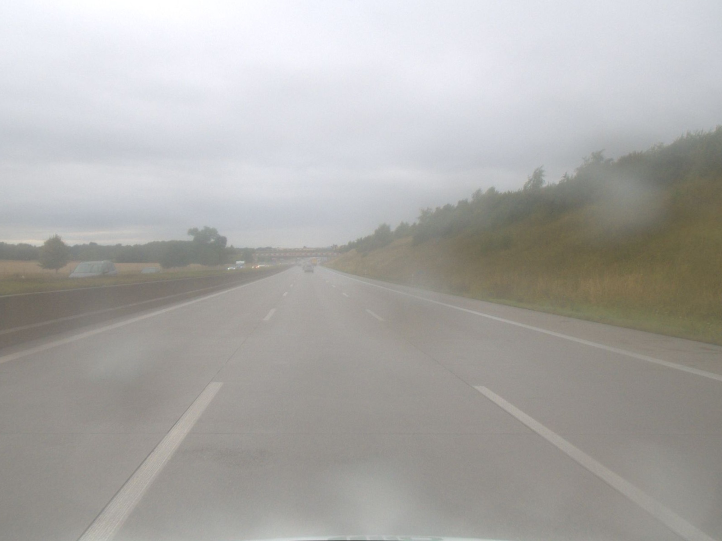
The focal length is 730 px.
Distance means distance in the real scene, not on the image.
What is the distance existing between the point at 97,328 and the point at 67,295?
1032mm

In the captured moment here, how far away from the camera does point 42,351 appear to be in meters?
13.0

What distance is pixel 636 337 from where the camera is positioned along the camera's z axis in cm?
1699

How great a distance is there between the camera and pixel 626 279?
3271 cm

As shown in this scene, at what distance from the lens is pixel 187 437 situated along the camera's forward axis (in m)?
6.54

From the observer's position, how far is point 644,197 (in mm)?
54327

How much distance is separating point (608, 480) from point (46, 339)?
12456mm

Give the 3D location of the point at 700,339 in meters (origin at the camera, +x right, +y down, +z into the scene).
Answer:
(7.76, 1.50, 16.83)

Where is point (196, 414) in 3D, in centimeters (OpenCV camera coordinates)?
(-173, 144, 764)

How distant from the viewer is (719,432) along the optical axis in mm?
7152

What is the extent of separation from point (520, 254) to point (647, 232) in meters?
16.2

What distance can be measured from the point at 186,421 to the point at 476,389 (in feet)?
12.8

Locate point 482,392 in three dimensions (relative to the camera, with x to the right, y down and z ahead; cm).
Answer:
(149, 143, 900)

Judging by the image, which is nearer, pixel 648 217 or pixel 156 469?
pixel 156 469

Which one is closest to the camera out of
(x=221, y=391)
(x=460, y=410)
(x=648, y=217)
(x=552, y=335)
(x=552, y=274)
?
(x=460, y=410)

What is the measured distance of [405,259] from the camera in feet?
216

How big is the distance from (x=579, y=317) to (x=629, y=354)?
36.1ft

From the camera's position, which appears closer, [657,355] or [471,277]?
[657,355]

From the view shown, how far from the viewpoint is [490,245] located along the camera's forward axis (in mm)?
71602

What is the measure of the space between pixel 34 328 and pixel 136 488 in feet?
35.5

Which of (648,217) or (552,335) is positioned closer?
(552,335)

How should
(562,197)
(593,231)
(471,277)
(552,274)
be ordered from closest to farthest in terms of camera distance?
(552,274)
(593,231)
(471,277)
(562,197)

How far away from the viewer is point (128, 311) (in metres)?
22.6
